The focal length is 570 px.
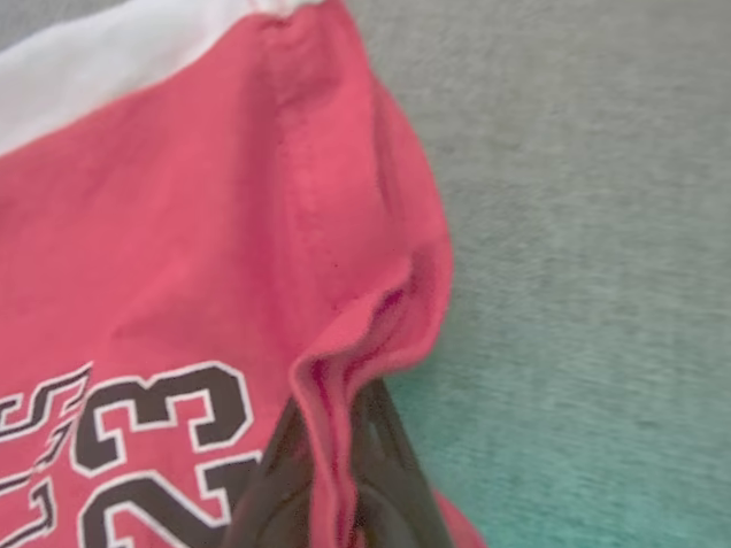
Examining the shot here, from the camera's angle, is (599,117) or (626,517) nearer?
(626,517)

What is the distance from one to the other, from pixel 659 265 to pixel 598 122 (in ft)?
0.115

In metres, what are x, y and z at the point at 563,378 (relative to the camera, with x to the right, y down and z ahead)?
(0.036, 0.019, 0.104)

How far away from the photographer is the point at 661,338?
4.18 inches

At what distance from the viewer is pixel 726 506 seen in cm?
9.4

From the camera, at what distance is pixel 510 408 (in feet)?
0.336

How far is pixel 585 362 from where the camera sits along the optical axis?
105mm

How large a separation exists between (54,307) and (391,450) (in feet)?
0.234

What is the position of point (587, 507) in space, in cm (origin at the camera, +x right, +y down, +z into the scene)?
(3.8, 4.0, 9.5)

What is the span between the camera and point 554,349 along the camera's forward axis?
0.350 ft

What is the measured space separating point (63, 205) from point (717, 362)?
0.126 meters

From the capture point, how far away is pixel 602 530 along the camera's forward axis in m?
0.093

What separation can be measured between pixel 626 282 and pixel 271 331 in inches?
2.68

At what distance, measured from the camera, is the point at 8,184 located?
112mm

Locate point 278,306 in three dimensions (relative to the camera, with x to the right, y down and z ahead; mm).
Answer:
(-15, 6, 96)

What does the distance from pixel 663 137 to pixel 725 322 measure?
0.137ft

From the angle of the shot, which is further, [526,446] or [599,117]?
[599,117]

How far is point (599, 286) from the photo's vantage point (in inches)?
4.38

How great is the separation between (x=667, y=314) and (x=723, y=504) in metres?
0.035

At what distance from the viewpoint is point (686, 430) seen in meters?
0.099
